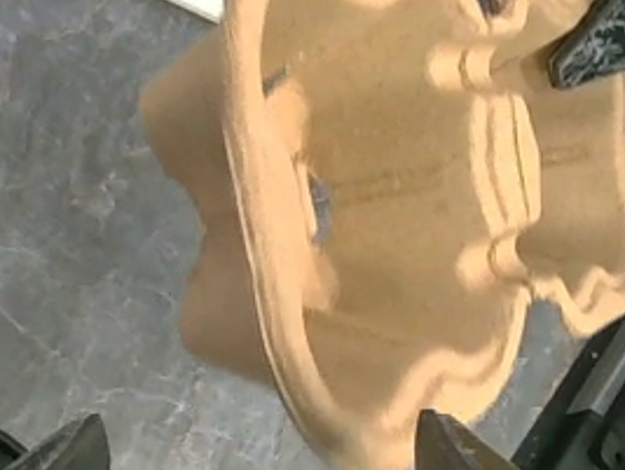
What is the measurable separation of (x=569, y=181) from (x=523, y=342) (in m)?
0.236

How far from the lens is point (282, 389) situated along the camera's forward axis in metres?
0.147

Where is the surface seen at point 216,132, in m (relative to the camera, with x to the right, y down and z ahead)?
(-0.017, -0.018, 0.164)

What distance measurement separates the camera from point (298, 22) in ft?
0.597

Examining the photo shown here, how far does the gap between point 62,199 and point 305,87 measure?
0.217m

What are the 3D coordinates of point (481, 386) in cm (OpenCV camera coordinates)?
(3.6, 3.3, 19.9)

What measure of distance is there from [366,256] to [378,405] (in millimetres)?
62

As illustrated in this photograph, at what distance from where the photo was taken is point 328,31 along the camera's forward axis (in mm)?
192

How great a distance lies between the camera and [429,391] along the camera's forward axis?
183mm

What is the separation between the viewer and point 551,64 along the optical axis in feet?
0.983

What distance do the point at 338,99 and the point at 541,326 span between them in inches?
14.12

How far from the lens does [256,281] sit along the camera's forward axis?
14.1 cm

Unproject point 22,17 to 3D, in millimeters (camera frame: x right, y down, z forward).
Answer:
(-132, -98, 421)

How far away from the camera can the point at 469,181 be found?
0.707 feet

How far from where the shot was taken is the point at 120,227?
41.5 centimetres

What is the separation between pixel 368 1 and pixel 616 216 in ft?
0.513

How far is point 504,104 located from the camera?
22.3 centimetres

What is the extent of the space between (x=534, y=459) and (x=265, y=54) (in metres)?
0.388
